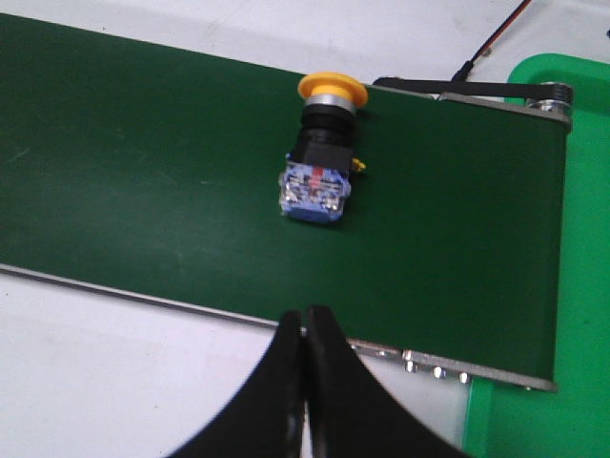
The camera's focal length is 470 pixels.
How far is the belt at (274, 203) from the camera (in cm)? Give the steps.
Actual span ≈ 14.3 cm
Endpoints: (254, 315), (298, 75)
Span in the image = √((298 − 254)² + (315 − 75)²) = 244 px
Depth = focal length × actual span ÷ span in the image = 470 × 14.3 ÷ 244 = 27.5 cm
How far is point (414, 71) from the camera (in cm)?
36.6
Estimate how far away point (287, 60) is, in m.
0.37
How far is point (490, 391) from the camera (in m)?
0.28
